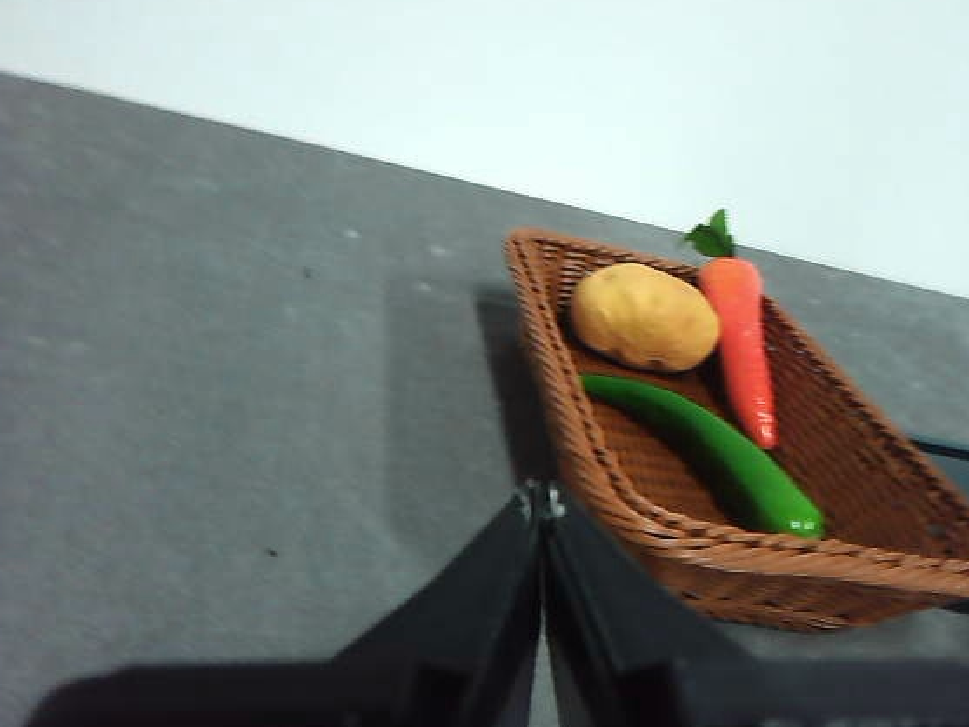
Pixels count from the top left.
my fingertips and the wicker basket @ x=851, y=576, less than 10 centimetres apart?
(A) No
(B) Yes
A
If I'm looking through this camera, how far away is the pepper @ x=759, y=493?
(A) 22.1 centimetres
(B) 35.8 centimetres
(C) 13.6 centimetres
B
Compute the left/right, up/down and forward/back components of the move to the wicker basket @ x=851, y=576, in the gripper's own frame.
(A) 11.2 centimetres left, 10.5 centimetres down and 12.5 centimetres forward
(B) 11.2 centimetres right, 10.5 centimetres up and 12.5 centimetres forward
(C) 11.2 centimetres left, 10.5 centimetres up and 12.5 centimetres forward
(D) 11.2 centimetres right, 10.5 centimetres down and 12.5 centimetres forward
D
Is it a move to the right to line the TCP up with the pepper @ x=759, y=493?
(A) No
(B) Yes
B
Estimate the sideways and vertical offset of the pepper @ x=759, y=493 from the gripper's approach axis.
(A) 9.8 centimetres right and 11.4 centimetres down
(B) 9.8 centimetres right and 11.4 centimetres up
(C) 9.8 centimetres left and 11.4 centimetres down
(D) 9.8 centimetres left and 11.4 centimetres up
A
